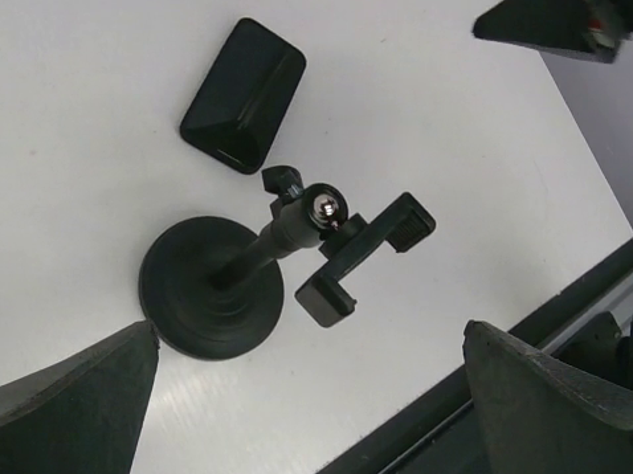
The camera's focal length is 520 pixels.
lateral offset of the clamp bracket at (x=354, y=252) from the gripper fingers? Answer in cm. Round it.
Right by 2 cm.

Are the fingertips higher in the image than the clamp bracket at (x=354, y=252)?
No.

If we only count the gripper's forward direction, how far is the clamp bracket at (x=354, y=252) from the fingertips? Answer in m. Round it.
0.08 m.

